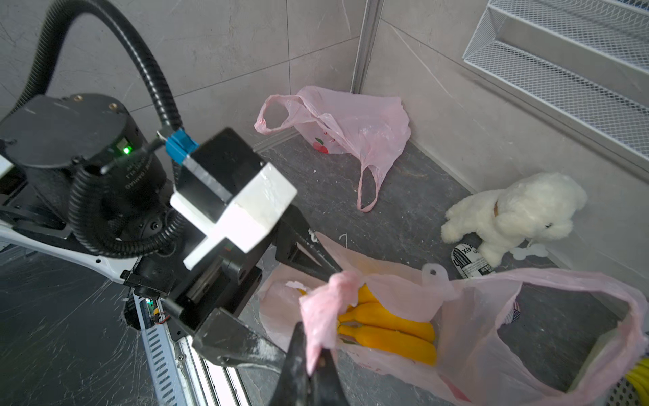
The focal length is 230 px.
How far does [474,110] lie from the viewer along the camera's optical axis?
1.891ft

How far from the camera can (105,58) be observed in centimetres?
41.9

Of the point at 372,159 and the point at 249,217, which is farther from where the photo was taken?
the point at 372,159

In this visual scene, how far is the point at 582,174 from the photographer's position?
0.464 m

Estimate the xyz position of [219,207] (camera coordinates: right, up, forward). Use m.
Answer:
(-0.041, -0.002, 0.099)

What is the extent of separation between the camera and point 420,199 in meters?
0.621

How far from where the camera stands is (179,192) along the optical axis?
10.8 centimetres

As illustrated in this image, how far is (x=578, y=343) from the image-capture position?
0.456m

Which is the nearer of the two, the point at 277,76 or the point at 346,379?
the point at 346,379

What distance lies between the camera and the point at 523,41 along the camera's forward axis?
17.84 inches

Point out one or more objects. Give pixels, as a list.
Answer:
- banana (389, 323)
- pink plastic bag (397, 281)

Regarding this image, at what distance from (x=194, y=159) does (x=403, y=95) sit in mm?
780

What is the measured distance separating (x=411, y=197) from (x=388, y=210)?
0.273ft

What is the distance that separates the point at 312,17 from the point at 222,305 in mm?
685

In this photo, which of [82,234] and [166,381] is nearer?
[82,234]

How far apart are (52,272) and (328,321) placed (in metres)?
0.695

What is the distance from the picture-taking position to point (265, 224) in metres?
0.097

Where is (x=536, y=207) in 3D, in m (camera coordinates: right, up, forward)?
(0.375, -0.007, 0.379)
